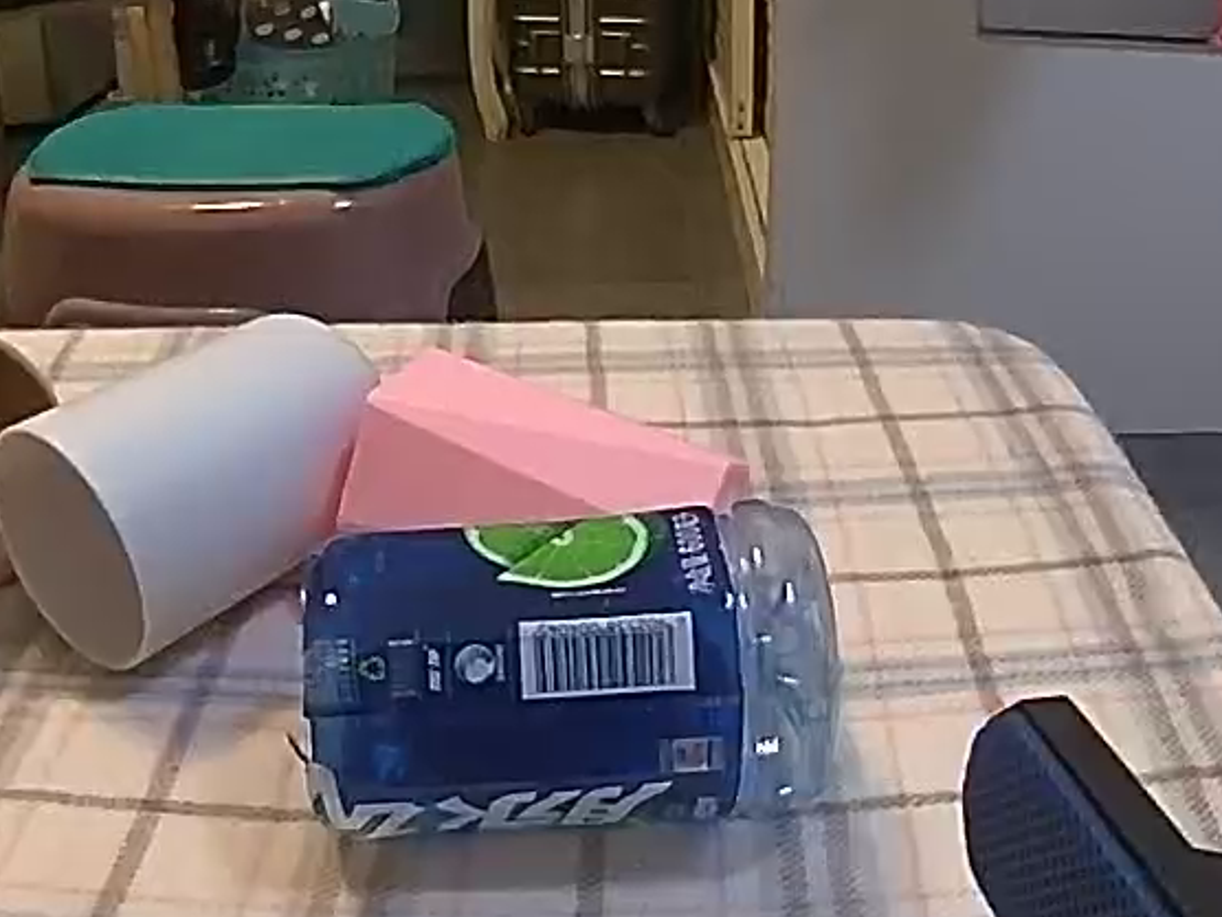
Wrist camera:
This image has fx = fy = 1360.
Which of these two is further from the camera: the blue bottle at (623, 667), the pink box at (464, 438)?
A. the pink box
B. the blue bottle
A
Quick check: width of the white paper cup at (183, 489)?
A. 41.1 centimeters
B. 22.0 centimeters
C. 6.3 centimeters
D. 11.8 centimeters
C
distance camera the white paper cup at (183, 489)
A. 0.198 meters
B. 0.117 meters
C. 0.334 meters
C
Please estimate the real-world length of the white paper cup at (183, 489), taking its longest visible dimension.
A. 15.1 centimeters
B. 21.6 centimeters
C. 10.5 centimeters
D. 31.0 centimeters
C
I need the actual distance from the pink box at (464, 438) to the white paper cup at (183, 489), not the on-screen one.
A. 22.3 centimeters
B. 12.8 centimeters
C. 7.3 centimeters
C
